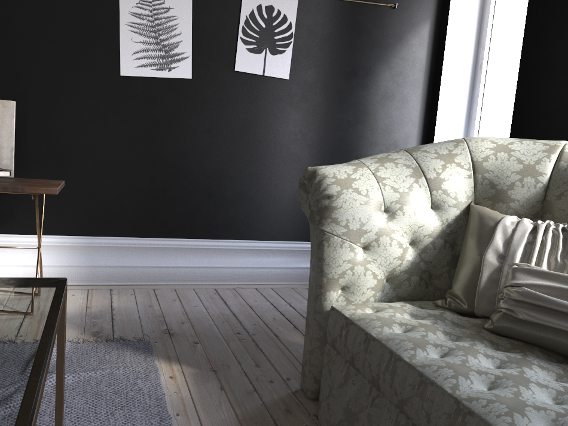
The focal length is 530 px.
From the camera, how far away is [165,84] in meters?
3.59

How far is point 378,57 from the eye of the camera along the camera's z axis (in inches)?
160

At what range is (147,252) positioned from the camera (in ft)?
12.1

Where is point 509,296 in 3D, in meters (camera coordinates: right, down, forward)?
(0.73, 0.27, 1.71)

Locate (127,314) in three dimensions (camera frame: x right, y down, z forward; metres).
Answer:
(-0.89, 0.58, 3.02)

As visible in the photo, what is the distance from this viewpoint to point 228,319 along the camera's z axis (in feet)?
10.1

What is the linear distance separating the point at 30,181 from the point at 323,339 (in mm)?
1909

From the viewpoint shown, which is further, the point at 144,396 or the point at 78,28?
the point at 78,28

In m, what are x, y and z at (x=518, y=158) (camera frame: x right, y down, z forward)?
(0.97, -0.23, 2.21)

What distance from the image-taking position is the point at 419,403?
1422 millimetres

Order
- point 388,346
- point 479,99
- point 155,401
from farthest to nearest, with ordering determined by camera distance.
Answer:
1. point 479,99
2. point 155,401
3. point 388,346

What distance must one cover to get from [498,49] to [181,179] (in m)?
2.58

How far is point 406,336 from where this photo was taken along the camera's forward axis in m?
1.67

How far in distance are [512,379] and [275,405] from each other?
995 mm

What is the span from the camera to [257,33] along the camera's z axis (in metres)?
3.74

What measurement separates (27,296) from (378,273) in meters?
1.29

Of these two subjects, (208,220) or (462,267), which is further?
(208,220)

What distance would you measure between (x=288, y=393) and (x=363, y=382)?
0.53 meters

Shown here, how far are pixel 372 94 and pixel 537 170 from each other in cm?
210

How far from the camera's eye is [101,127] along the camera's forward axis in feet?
11.5

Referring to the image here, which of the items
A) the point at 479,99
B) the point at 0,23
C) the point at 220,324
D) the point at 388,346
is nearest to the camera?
the point at 388,346

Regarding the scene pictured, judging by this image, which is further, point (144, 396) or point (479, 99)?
point (479, 99)

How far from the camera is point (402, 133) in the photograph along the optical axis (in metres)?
4.22
